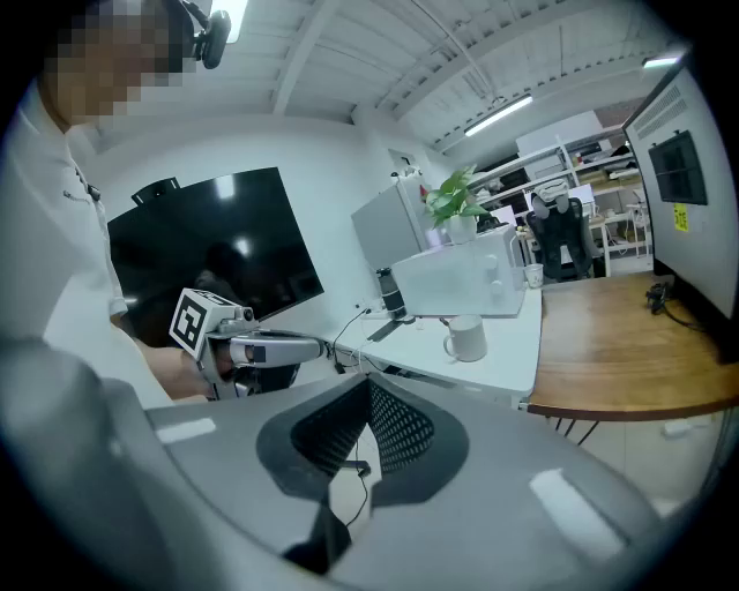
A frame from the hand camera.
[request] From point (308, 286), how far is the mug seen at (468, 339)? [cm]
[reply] 68.2
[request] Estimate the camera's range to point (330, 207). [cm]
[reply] 133.8
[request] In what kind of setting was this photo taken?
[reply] The photo was taken indoors, in a room resembling an office or a laboratory workspace.
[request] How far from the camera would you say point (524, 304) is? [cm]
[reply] 46.8
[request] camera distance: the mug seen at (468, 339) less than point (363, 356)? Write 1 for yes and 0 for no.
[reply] 1
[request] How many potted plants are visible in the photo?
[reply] One potted plant.
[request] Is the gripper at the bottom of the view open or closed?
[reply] The gripper appears to be open, with a gap visible between its jaws.
